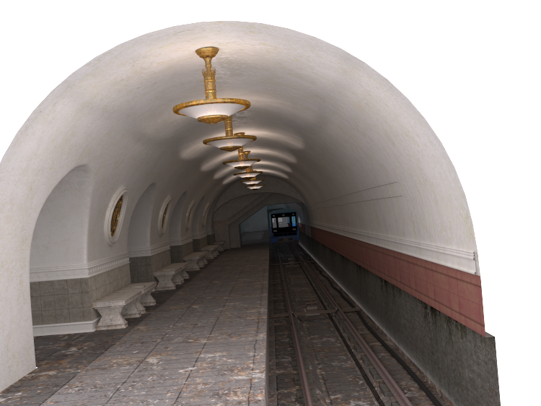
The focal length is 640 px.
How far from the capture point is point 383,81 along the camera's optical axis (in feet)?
23.9

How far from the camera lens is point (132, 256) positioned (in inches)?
684

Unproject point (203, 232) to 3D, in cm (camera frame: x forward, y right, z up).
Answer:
(3134, -328, -144)

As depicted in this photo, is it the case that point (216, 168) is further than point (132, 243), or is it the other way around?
point (216, 168)

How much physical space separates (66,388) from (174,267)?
1124cm

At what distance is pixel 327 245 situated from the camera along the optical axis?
87.1 ft

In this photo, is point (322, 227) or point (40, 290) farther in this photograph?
point (322, 227)

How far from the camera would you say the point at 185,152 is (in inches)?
646

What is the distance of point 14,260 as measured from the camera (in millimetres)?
8148

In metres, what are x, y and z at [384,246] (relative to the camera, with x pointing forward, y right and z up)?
(12.70, 2.26, -0.86)

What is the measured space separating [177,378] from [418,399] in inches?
149

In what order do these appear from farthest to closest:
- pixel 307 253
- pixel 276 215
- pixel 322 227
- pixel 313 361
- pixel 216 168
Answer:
pixel 276 215
pixel 307 253
pixel 322 227
pixel 216 168
pixel 313 361

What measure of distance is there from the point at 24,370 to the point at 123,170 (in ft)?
16.5

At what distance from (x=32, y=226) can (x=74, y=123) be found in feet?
5.03

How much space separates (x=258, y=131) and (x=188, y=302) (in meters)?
4.88

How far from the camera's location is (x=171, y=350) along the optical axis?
9110 mm

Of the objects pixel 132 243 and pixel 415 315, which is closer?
pixel 415 315

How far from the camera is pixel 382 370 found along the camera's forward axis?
33.8 ft

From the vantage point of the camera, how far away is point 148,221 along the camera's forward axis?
683 inches

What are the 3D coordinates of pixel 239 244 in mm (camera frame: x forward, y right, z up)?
(38404, -1890, -2495)

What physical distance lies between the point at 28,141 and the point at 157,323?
17.1 feet

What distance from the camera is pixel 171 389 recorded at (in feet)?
23.0

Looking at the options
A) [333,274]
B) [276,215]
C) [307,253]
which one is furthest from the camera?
[276,215]
